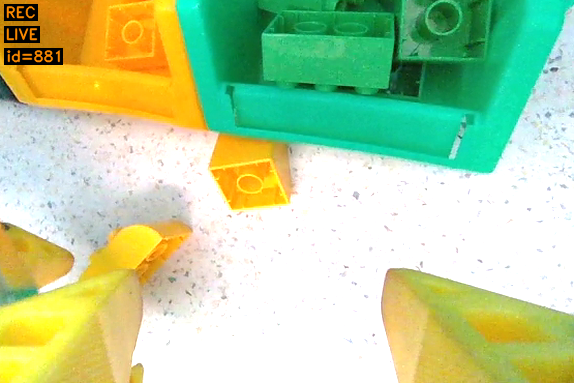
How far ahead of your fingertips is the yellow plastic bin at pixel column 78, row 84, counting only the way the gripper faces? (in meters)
Around 0.13 m forward.
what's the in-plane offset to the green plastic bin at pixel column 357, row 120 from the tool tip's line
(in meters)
Go 0.04 m right and 0.01 m up.
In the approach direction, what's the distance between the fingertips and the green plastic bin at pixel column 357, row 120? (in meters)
That'd be 0.08 m.
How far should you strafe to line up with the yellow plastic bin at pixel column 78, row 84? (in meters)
Estimate: 0.09 m left.
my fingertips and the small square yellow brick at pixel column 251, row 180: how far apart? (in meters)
I estimate 0.10 m.
